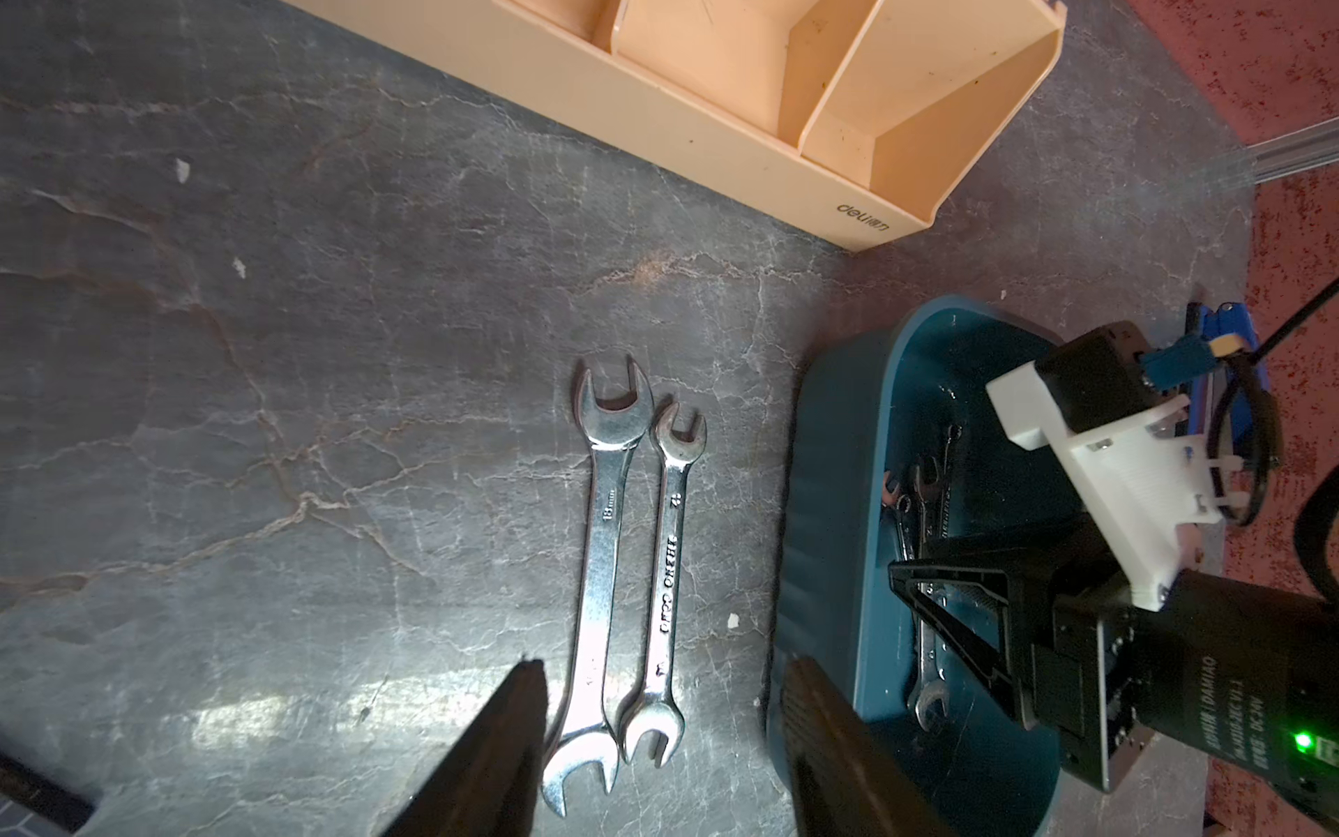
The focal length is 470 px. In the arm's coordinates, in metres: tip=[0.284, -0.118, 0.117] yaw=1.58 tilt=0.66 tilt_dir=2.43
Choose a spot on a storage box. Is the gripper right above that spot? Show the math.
Storage box: pixel (862, 77)
Where the gripper would land: (545, 550)
Offset right in the picture ≈ 0.140 m
Offset up in the picture ≈ 0.200 m
Picture right, in the arm's axes = (cos(yaw), sin(yaw)) = (cos(1.58), sin(1.58)) = (-0.009, 1.000)
Picture up, in the arm's axes = (-sin(yaw), cos(yaw)) = (-1.000, -0.009)
Move = offset right * picture right + offset up * picture up = 0.140 * (-0.009, 1.000) + 0.200 * (-1.000, -0.009) = (-0.201, 0.138) m
Target = tip + move = (0.284, -0.118) + (-0.201, 0.138) = (0.083, 0.020) m
Distance to move = sqrt((-0.201)^2 + 0.138^2) = 0.244 m
Lined up (within 0.02 m)? 0.244 >= 0.02, so no
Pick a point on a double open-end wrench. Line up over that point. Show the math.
Double open-end wrench: pixel (653, 713)
Where the gripper would land: (545, 550)
Offset right in the picture ≈ 0.047 m
Offset up in the picture ≈ -0.073 m
Picture right, in the arm's axes = (cos(yaw), sin(yaw)) = (cos(1.58), sin(1.58)) = (-0.009, 1.000)
Picture up, in the arm's axes = (-sin(yaw), cos(yaw)) = (-1.000, -0.009)
Move = offset right * picture right + offset up * picture up = 0.047 * (-0.009, 1.000) + (-0.073) * (-1.000, -0.009) = (0.073, 0.048) m
Target = tip + move = (0.284, -0.118) + (0.073, 0.048) = (0.357, -0.070) m
Distance to move = sqrt(0.073^2 + 0.048^2) = 0.087 m
Lined up before the move (within 0.02 m)? 0.087 >= 0.02, so no
